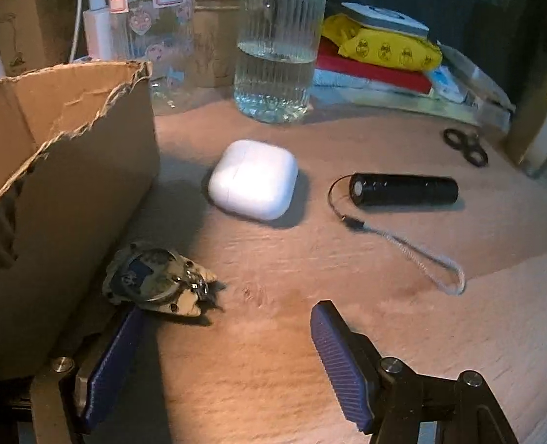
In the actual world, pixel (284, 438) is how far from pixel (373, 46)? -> Roughly 326mm.
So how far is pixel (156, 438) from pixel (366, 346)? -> Just about 83mm.
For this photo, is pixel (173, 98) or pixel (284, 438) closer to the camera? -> Pixel (284, 438) is in front.
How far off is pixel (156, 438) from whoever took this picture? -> The camera is 84mm from pixel (156, 438).
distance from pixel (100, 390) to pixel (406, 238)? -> Somewhere around 171mm.
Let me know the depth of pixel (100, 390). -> The camera is 59mm from pixel (100, 390).
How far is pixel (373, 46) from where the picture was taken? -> 259mm or so.
